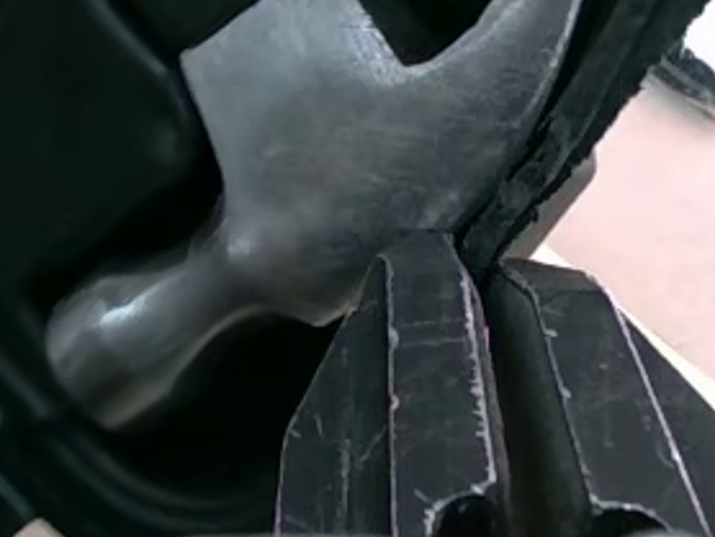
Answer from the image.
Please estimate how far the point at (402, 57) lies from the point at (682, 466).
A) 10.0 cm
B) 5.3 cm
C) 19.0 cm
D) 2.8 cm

B)

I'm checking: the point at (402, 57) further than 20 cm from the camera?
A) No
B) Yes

A)

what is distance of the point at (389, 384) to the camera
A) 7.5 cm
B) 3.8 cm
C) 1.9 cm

A)

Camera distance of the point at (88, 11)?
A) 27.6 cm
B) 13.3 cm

B)

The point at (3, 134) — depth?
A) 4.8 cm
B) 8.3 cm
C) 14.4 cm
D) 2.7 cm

C)

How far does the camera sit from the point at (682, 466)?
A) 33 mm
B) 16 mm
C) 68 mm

C)

